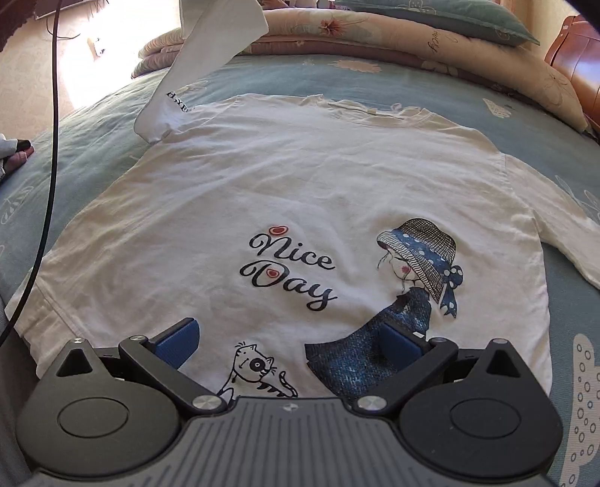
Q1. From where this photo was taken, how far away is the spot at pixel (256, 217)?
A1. approximately 227 mm

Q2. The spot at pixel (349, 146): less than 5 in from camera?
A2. no

